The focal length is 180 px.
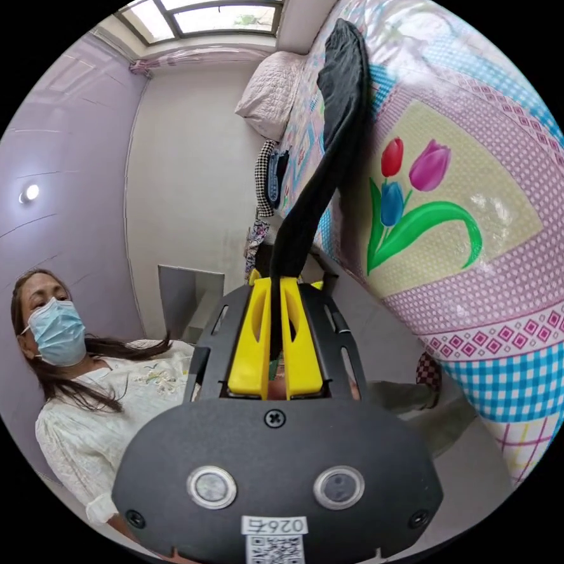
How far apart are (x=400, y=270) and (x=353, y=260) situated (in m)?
0.09

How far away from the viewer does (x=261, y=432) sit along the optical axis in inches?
1.62

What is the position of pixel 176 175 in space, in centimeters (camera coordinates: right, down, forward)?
(-111.2, -112.5, 150.5)

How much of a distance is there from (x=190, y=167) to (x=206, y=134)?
0.38m

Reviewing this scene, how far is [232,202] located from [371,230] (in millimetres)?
1890

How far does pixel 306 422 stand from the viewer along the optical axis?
0.04 metres

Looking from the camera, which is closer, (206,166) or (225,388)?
(225,388)

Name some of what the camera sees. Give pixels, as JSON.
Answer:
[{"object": "patterned bedspread", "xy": [483, 279]}]

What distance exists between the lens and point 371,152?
0.17 m

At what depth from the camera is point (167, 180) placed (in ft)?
4.96

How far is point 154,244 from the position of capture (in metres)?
1.84

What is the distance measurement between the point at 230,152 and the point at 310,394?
2025mm

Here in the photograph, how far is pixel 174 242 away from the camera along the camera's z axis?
1.89m

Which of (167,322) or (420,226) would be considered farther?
(167,322)

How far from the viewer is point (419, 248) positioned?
0.411ft

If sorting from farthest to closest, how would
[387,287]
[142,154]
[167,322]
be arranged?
[167,322] → [142,154] → [387,287]

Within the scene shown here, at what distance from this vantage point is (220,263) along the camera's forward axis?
213.7 cm

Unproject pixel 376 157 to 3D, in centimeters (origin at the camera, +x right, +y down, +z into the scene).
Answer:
(11.4, -14.9, 16.7)
